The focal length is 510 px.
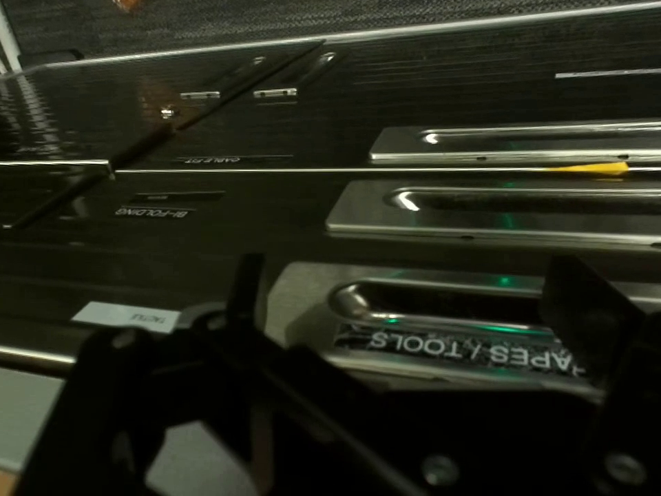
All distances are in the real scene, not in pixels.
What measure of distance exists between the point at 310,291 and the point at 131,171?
0.735 ft

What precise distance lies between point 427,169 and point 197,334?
210 mm

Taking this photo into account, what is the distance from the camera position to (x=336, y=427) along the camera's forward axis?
0.077m

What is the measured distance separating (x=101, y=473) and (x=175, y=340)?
43 millimetres

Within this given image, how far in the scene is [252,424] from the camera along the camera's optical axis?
0.097m

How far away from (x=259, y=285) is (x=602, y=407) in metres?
0.084

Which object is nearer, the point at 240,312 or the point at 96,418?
the point at 96,418

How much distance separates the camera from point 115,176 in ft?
1.171

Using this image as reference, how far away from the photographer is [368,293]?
195 millimetres

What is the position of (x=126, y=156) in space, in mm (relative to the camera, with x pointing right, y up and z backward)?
(-157, 71, -383)

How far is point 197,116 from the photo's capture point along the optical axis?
450 mm

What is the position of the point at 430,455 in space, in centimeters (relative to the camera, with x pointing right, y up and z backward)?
(1.4, -2.8, -6.9)

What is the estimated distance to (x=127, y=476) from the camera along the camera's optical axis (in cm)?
7.4

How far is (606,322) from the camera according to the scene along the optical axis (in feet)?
0.425

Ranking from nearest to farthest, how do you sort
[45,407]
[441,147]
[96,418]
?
[96,418] < [45,407] < [441,147]

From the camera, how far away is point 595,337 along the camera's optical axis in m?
0.135

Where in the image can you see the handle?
(449, 282)

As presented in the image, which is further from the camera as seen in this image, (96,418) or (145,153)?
(145,153)
